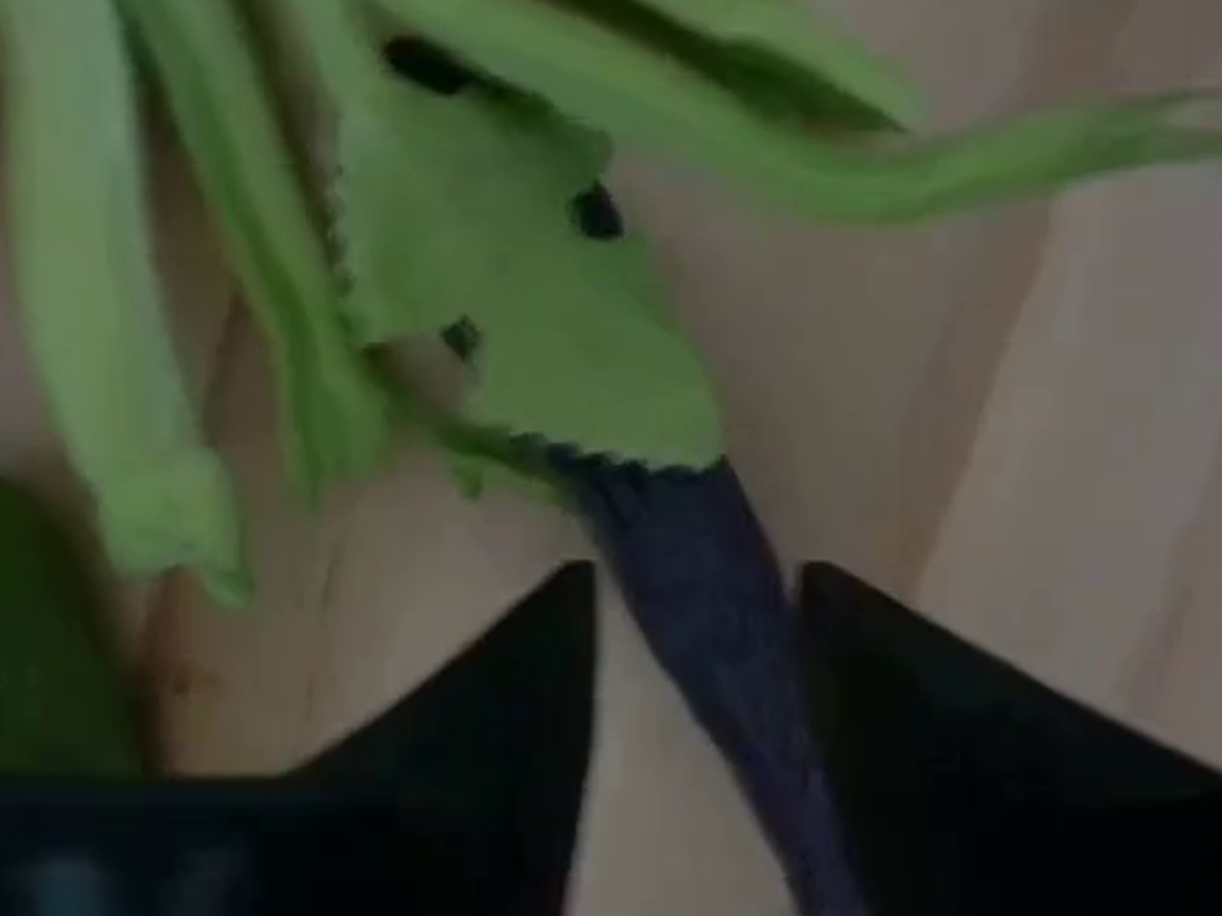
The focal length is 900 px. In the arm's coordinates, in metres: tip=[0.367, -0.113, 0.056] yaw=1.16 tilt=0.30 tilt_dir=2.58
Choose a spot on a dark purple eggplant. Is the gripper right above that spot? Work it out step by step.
Dark purple eggplant: pixel (702, 625)
Where the gripper would land: (672, 546)
Error right in the image ≈ 0.005 m
Error up in the image ≈ -0.014 m
Image right, in the arm's axes = (cos(yaw), sin(yaw)) = (cos(1.16), sin(1.16)) = (0.399, 0.917)
Image up, in the arm's axes = (-sin(yaw), cos(yaw)) = (-0.917, 0.399)
Move = error right × image right + error up × image up = 0.005 × (0.399, 0.917) + (-0.014) × (-0.917, 0.399) = (0.015, -0.001) m
Target = tip + move = (0.367, -0.113) + (0.015, -0.001) = (0.382, -0.114) m
Length of the move = √(0.015² + (-0.001)²) = 0.015 m
Lined up (within 0.02 m)? 0.015 < 0.02, so yes
